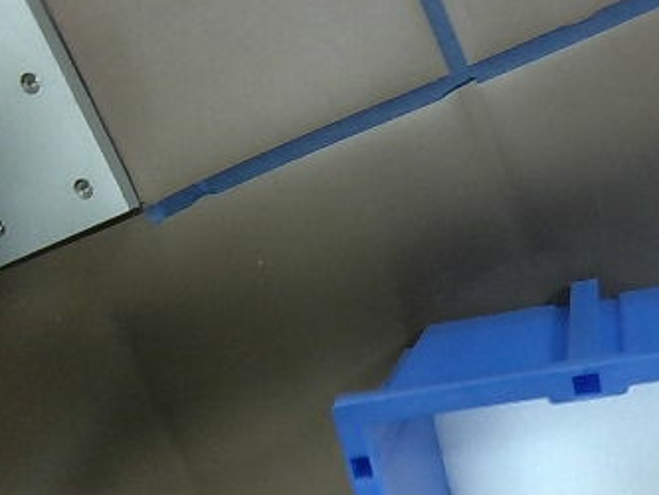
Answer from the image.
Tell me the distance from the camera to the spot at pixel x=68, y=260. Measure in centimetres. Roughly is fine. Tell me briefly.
Estimated at 54 centimeters.
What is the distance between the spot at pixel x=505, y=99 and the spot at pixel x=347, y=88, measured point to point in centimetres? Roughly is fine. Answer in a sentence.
That's roughly 8 centimeters.
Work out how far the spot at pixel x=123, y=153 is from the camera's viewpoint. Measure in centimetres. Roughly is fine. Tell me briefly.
Around 52 centimeters.
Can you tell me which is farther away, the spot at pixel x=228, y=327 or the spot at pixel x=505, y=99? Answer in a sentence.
The spot at pixel x=228, y=327 lies farther out.
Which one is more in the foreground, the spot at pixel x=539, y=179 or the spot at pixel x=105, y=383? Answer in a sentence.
The spot at pixel x=539, y=179 is closest.
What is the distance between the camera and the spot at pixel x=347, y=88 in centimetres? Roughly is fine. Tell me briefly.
Roughly 47 centimeters.
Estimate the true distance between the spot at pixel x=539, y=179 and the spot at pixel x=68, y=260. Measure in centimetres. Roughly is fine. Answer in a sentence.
It's about 27 centimeters.
